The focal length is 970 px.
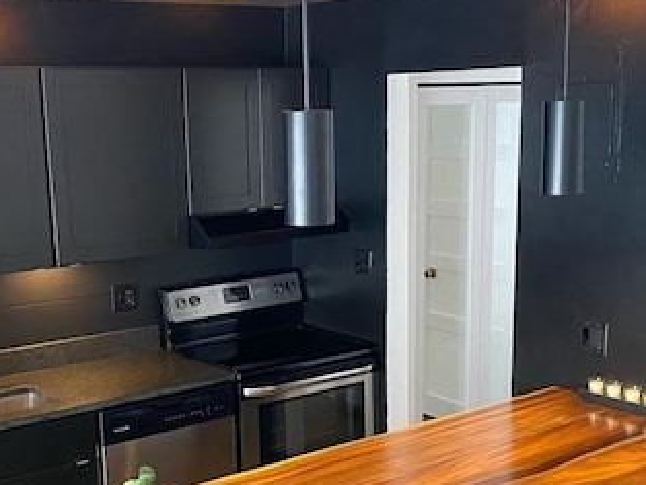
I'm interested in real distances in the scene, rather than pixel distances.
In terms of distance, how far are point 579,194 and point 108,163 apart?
1.80 meters

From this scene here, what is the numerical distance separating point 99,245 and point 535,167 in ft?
5.60

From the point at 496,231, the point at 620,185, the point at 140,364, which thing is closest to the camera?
the point at 620,185

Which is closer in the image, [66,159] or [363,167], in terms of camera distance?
[66,159]

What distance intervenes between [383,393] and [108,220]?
1.52m

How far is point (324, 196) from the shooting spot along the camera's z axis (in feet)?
8.24

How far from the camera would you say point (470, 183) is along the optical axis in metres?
5.06

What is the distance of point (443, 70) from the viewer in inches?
160

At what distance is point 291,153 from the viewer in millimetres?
2501

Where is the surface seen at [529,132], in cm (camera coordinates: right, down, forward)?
(75, -40, 365)

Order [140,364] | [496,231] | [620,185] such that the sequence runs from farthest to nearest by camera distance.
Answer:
[496,231] > [140,364] > [620,185]

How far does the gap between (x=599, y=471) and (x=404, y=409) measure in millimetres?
1818

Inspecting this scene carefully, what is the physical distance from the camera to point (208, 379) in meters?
3.88

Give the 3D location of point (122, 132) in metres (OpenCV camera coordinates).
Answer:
(-0.80, -0.43, 3.89)

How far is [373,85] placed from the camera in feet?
14.4

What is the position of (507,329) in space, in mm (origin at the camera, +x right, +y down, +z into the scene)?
(932, 447, 4975)

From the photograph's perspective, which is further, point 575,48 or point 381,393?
point 381,393

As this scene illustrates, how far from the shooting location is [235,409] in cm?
396

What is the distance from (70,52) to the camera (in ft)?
13.2

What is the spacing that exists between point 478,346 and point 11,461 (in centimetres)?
262

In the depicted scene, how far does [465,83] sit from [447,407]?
6.72ft

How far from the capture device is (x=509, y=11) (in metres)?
3.74

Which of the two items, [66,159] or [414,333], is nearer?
[66,159]
